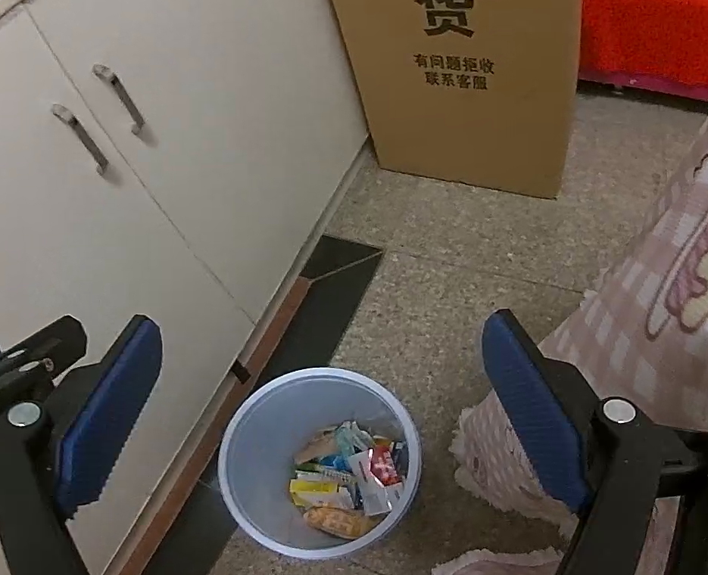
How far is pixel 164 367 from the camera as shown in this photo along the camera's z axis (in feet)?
2.189

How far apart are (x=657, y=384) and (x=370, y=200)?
3.155ft

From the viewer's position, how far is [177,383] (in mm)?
704

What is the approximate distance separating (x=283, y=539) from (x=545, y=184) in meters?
0.814

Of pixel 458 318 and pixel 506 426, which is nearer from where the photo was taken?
pixel 506 426

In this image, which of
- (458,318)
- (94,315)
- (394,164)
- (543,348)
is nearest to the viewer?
(543,348)

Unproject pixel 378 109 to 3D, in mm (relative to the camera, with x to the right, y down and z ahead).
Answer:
(54, -370, 926)

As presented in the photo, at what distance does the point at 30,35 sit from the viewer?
0.329m

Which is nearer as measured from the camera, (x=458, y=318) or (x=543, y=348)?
(x=543, y=348)

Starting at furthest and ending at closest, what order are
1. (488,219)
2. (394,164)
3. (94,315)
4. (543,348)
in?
1. (394,164)
2. (488,219)
3. (94,315)
4. (543,348)

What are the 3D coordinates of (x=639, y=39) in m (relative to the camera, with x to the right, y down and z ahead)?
(0.692, -0.536, 0.835)

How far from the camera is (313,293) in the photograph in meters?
0.961

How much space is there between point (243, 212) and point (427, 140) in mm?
439

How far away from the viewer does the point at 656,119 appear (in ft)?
3.139

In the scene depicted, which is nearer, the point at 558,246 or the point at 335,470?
the point at 335,470

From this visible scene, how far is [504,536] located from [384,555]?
188 mm

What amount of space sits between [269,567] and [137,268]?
540 millimetres

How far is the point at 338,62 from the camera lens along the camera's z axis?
843mm

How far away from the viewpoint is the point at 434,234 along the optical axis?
3.164 feet

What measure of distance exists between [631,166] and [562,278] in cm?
35.3

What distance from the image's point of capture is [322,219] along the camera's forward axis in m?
1.008

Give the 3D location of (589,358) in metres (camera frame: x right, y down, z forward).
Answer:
(0.096, 0.033, 0.175)

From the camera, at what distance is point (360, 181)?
1.083 meters
